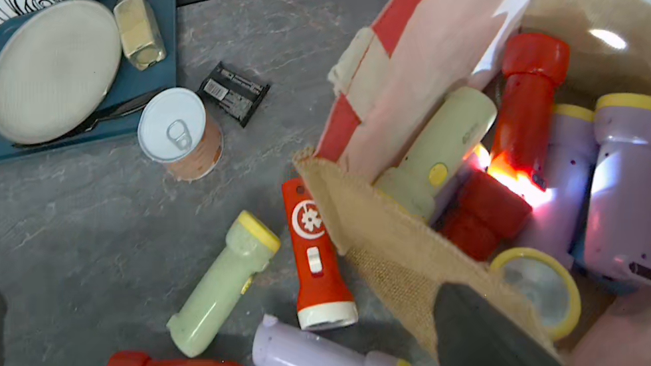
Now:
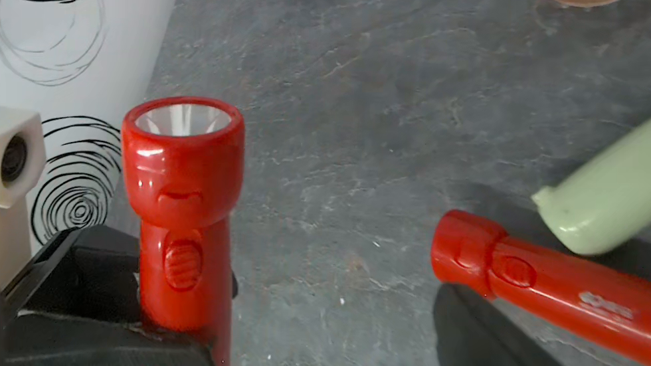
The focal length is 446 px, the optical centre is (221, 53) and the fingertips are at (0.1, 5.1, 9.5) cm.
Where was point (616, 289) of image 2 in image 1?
out of view
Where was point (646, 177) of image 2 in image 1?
[216, 295]
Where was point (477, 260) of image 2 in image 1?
out of view
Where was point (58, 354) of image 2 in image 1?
out of view
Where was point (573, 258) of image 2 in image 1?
[186, 362]
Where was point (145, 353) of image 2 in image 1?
out of view
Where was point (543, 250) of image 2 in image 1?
[170, 362]
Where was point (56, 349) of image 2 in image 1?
out of view
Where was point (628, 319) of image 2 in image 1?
out of view
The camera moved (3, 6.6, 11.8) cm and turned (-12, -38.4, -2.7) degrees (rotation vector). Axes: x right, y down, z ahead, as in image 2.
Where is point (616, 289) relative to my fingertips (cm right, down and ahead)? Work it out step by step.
Match in image 1: out of view, so can't triangulate
Depth by eye ≈ 21.9 cm
Right of the camera ≈ 19.5 cm
Down from the camera ≈ 10.9 cm
From the fingertips = (right, down, depth) - fingertips = (19.5, 10.9, 21.9) - (0.1, 5.1, 9.5) = (19.4, 5.8, 12.4) cm
If I closed now, would that point be between the fingertips? no
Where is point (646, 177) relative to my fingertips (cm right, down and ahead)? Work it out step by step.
Match in image 1: (216, 295)
Lens distortion: small
Corrected for the turn = (216, 295) rotated by (12, 38.4, 2.7) degrees = (537, 231)
Disparity in x = 537 - 646 = -109 px
Pixels from centre = 537 - 221 = 316 px
Depth = (focal length × move right - pixels from centre × move ahead) / disparity = (446 × 3 - 316 × 11.8) / (-109) = (1338 - 3728.8) / (-109) = -2390.8 / (-109) = 21.9 cm
Right of the camera ≈ 20.9 cm
Down from the camera ≈ 5.7 cm
From the fingertips = (right, down, depth) - fingertips = (20.9, 5.7, 21.9) - (0.1, 5.1, 9.5) = (20.8, 0.6, 12.4) cm
If I closed now, would that point be between the fingertips? no
